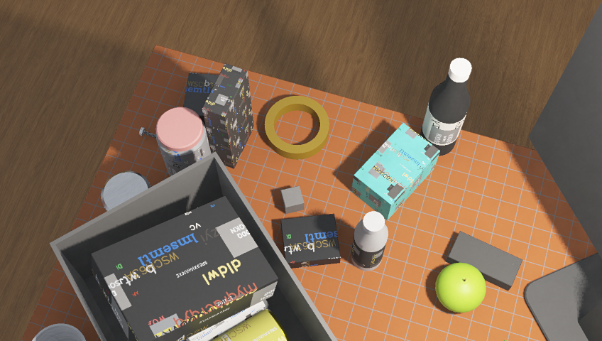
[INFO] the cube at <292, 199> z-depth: 1.34 meters
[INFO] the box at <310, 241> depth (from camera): 1.32 meters
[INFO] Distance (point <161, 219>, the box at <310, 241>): 0.23 meters
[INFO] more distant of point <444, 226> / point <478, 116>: point <478, 116>
